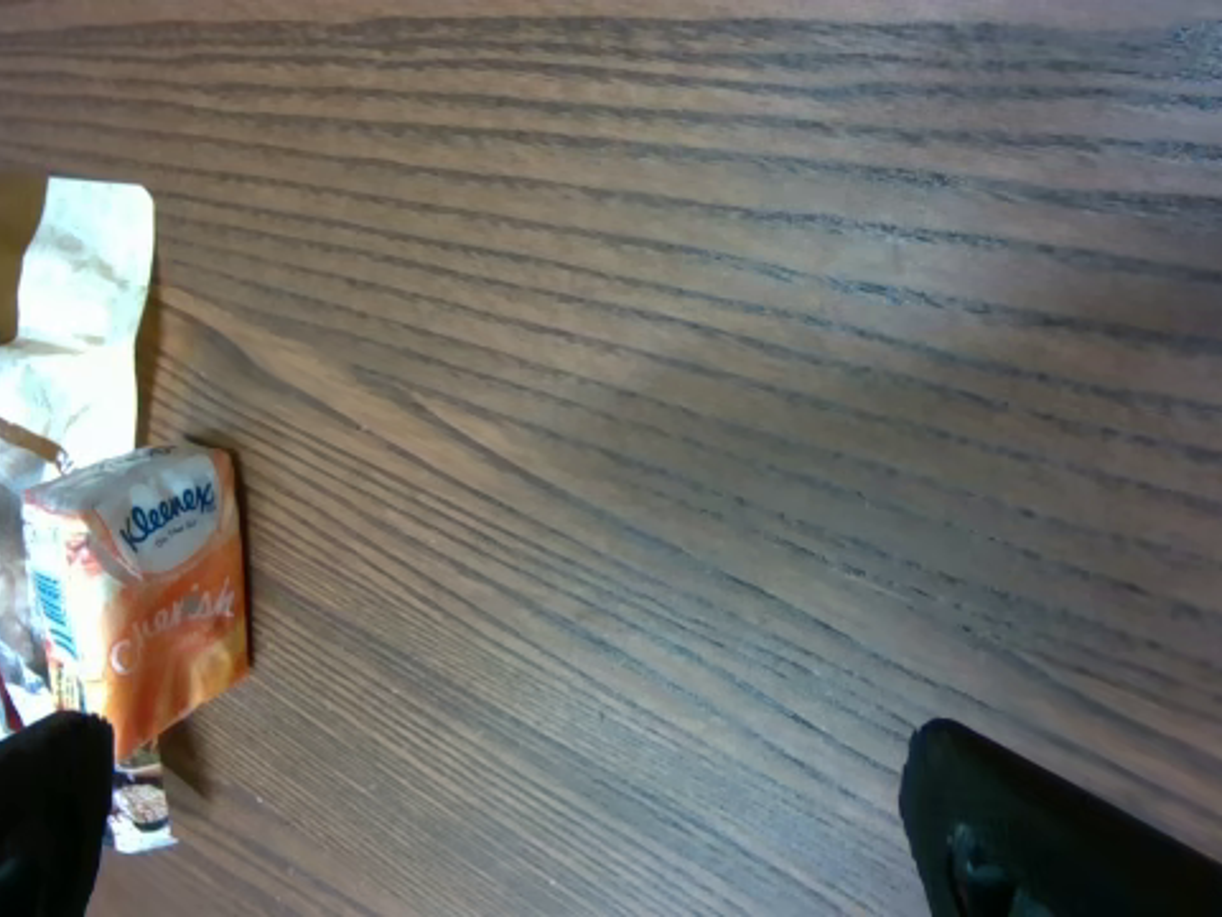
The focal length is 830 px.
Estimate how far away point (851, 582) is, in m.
0.16
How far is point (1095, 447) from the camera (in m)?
0.13
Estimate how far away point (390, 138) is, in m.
0.18
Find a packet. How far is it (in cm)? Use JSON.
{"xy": [131, 526], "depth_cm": 20.5}
